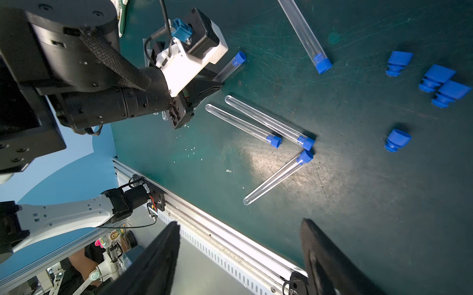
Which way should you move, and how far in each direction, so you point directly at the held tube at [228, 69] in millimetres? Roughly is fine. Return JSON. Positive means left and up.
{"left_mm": 17, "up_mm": 59}
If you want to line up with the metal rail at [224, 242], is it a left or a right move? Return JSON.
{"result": "left"}
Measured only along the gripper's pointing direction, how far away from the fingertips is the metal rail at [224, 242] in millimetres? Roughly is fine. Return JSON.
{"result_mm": 183}
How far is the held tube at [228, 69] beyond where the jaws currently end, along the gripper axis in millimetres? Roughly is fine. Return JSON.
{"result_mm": 241}
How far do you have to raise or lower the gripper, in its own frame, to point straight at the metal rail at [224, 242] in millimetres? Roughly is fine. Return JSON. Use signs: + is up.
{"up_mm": -292}
